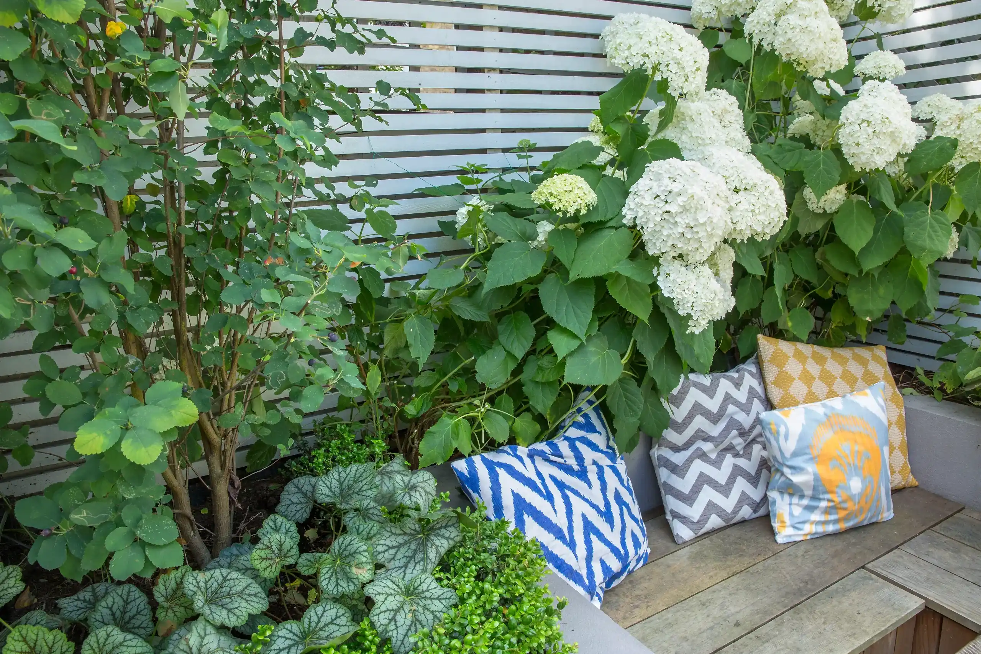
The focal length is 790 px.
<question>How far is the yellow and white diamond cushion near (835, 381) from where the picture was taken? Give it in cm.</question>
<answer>About 221.8 cm.</answer>
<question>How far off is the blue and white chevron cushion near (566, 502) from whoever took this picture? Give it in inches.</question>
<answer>About 67.9 in.</answer>
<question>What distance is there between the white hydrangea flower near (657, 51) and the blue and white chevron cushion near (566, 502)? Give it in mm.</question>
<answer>About 981 mm.</answer>
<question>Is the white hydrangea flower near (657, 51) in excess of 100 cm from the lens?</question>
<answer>Yes.</answer>
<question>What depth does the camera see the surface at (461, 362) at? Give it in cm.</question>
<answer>About 180.1 cm.</answer>
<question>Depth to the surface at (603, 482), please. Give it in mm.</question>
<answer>About 1837 mm.</answer>
